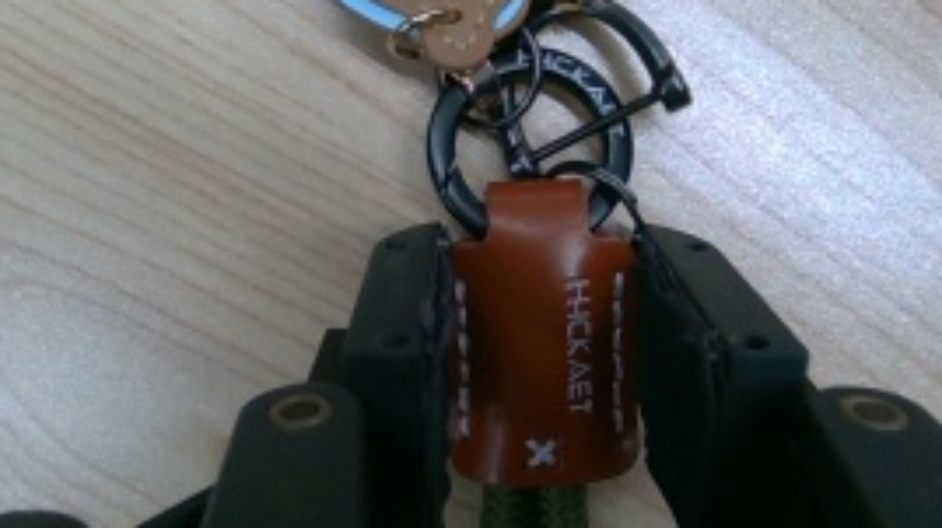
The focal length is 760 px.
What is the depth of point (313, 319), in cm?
11.3
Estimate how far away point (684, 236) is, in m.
0.090
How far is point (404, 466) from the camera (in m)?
0.073
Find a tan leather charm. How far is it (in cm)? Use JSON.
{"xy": [541, 347], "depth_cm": 8.7}
